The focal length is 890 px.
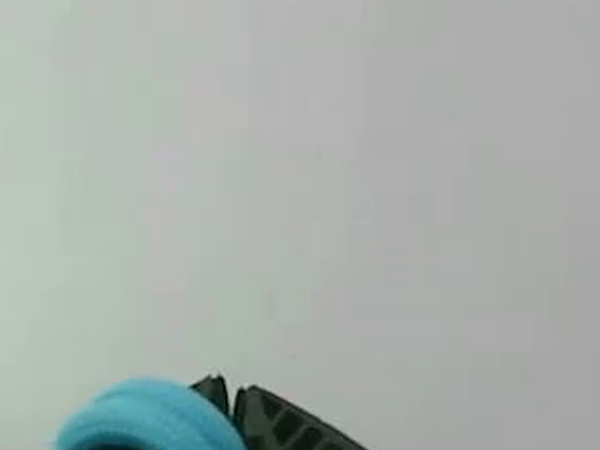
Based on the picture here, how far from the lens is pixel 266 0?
1.469 ft

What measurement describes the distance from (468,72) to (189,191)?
0.17 m

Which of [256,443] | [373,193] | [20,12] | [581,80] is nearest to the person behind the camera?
[256,443]

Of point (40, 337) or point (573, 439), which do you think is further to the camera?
point (40, 337)

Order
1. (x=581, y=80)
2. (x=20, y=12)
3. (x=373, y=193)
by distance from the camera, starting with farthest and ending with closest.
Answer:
(x=20, y=12) > (x=373, y=193) > (x=581, y=80)

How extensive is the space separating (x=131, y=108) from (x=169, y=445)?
1.314 ft

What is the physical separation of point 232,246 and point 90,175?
3.77 inches

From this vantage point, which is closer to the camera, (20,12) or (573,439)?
(573,439)

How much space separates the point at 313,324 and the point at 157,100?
14.7cm

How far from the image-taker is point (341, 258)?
0.46 m

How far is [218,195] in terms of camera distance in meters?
0.48

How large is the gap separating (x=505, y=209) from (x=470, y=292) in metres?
0.05

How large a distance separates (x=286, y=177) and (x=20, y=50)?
0.574ft

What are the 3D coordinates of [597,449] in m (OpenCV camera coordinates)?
(0.145, 0.109, 0.437)

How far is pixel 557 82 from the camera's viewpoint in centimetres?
40.4

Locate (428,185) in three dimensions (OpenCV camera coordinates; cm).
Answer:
(6.3, -1.9, 43.7)

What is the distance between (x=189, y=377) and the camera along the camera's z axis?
51.7 centimetres

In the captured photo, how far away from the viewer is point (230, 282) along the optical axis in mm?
492

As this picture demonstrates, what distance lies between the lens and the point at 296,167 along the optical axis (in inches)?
18.16

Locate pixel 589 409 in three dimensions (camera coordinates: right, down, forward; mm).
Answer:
(140, 89, 434)

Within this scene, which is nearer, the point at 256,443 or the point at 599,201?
the point at 256,443

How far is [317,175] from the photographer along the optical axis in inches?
18.02

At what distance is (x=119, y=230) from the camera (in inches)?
20.13
